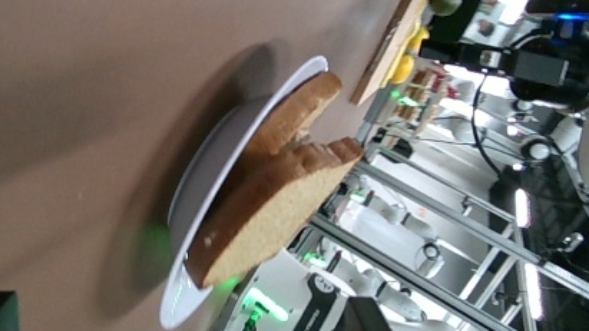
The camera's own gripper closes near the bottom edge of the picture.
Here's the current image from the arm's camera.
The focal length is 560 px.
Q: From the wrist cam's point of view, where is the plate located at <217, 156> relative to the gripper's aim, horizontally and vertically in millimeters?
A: right: 9 mm, up: 25 mm
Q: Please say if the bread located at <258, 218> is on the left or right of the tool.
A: right
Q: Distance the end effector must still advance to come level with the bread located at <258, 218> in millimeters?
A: about 159 mm
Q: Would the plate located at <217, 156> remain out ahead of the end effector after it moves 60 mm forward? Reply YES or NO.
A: YES
